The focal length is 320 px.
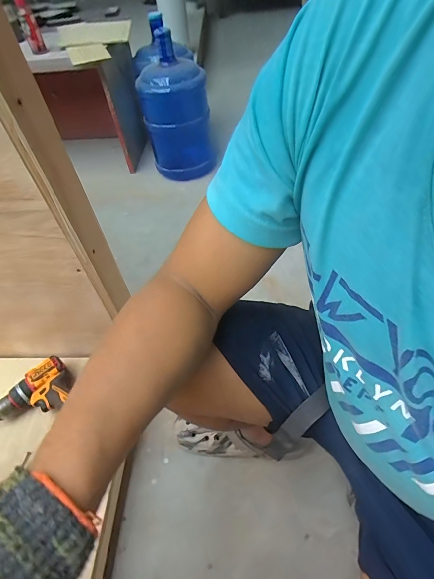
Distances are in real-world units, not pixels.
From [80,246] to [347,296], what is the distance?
40.9 centimetres

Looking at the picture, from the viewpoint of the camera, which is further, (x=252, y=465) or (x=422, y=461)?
(x=252, y=465)

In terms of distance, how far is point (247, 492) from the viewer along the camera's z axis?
0.63 m

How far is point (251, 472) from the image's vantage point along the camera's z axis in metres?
0.65

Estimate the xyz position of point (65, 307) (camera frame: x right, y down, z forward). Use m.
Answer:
(-0.290, 0.034, 0.619)

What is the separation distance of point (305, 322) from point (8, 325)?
0.60m

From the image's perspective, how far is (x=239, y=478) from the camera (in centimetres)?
64.2

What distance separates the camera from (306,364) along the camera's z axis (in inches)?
15.36

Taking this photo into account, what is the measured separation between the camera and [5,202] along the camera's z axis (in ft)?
1.43

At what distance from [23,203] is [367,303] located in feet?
1.45

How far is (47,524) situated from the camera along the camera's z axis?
0.17 meters

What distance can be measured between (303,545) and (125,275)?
840 mm

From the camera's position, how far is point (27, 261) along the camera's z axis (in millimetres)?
523

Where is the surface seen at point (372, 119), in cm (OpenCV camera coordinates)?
(8.6, -9.4, 17.8)

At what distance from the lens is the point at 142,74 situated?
1.27 meters

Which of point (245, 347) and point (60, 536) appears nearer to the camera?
point (60, 536)

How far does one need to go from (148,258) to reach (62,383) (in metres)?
0.58

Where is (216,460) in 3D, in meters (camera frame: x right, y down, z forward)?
(-0.001, 0.347, 0.657)

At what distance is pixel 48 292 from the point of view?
0.58 m

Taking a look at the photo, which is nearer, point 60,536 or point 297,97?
point 60,536

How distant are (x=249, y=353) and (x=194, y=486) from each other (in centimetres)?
41.3

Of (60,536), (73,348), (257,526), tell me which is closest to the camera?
(60,536)

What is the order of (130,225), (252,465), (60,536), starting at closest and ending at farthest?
(60,536) < (252,465) < (130,225)
